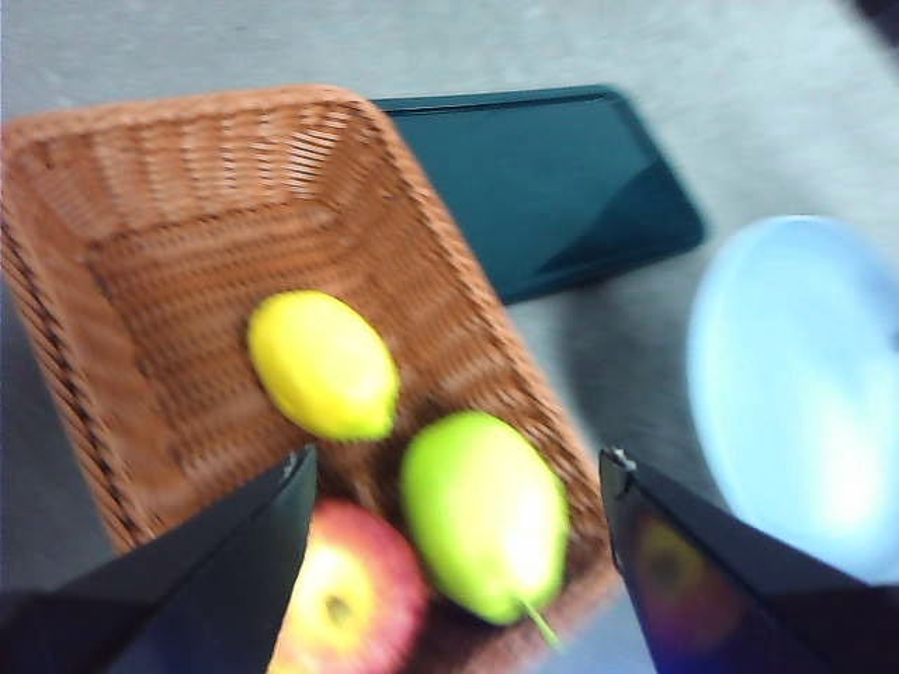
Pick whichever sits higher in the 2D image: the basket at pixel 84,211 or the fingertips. the basket at pixel 84,211
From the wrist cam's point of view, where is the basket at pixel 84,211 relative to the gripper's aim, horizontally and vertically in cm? left 18.0 cm, up 2.1 cm
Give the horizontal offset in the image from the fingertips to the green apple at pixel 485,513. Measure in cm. right 1.0 cm
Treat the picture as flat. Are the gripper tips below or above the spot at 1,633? above
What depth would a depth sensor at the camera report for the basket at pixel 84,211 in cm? 30.8 cm
